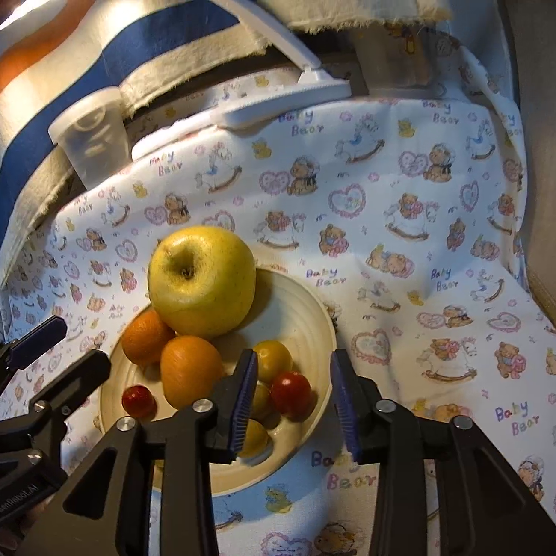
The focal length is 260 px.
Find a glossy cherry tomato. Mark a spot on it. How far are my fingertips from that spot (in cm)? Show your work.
Where the fingertips would meet: at (296, 361), depth ≈ 12.9 cm
Glossy cherry tomato: at (290, 388), depth ≈ 13.7 cm
Ahead = object depth − fingertip depth = 13.7 − 12.9 = 0.8 cm
Right of the fingertips ≈ -0.3 cm
Down from the fingertips ≈ 1.8 cm
Total distance = √(ahead² + right² + down²) = √(0.8² + (-0.3)² + 1.8²) = 2.0 cm
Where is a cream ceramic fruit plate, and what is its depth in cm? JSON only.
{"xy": [285, 311], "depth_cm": 20.6}
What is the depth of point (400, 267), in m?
0.246
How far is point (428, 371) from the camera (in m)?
0.165
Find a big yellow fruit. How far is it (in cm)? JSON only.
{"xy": [202, 271], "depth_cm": 16.7}
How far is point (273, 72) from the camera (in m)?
0.238
